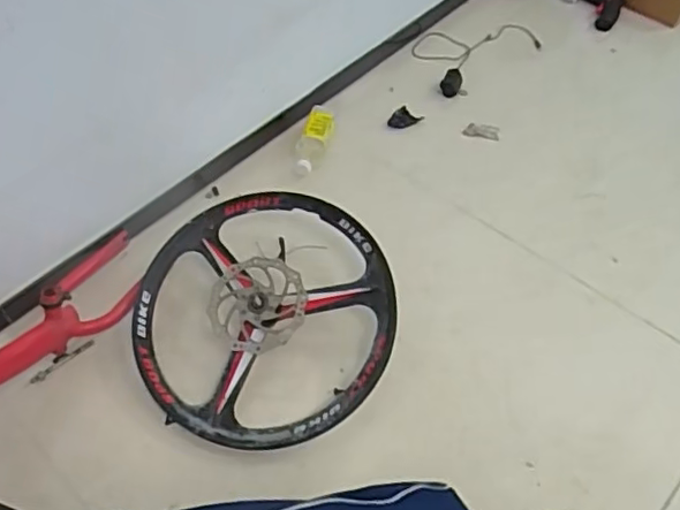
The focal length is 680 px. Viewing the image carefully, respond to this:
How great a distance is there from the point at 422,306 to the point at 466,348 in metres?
0.106

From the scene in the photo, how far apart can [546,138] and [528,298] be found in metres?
0.413

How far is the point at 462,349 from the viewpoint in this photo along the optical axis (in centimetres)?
108.4

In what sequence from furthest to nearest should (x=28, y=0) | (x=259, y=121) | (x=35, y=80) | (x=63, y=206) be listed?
(x=259, y=121), (x=63, y=206), (x=35, y=80), (x=28, y=0)

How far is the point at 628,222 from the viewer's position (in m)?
1.266

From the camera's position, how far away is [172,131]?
3.677ft

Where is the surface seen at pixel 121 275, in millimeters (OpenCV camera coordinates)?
(-406, 38, 1242)

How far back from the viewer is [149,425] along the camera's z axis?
1.020 meters

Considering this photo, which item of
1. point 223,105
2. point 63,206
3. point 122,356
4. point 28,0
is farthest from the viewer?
point 223,105

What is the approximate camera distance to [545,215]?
4.209 feet

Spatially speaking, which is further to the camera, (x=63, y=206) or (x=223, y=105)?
(x=223, y=105)

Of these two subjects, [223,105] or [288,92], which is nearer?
[223,105]

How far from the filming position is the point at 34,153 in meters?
0.808

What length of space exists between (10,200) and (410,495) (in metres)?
0.662

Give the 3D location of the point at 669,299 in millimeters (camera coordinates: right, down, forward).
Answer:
(536, 72, 1143)

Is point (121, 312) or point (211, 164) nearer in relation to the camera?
point (121, 312)

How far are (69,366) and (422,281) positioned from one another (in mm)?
603

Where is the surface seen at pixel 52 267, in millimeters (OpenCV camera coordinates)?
(-479, 21, 1110)

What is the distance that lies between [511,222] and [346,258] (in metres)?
0.318

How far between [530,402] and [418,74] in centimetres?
80.6

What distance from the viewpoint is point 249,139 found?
4.501 feet

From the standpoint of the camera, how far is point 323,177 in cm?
132.2

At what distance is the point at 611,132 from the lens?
1421 millimetres
